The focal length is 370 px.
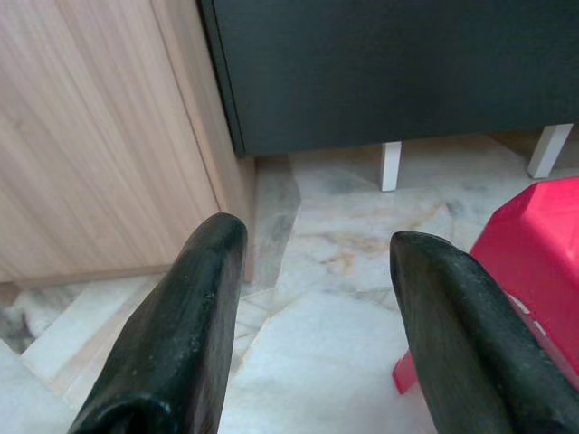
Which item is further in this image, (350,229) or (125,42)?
(350,229)

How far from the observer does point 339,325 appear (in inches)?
28.55

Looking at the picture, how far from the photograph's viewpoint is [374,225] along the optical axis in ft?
2.978

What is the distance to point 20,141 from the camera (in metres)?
0.543

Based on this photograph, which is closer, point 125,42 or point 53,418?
point 125,42

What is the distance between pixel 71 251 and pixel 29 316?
0.753ft

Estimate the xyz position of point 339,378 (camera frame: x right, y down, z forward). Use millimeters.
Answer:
(84, 290, 651)

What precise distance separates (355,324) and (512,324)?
0.698m

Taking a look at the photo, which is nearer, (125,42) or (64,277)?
(125,42)

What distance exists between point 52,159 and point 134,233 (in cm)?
18.8

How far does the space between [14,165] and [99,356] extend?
1.284 feet

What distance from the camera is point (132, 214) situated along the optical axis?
2.157 feet

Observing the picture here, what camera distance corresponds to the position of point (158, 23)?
1.447 feet

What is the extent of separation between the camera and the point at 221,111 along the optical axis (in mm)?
685

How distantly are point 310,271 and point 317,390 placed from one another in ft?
0.851

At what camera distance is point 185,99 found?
51.3cm

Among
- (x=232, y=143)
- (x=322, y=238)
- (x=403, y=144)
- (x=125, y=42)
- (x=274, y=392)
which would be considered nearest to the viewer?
(x=125, y=42)

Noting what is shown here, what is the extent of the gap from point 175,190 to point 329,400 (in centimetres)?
44.3

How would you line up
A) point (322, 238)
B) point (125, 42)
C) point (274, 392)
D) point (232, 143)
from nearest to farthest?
point (125, 42) → point (274, 392) → point (232, 143) → point (322, 238)

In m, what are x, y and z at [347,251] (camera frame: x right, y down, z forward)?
(0.129, 0.086, 0.857)

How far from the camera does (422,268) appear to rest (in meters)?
0.082

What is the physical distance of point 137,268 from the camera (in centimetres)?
76.8

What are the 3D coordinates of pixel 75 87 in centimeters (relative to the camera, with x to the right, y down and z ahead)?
(-28.9, -17.1, 49.0)
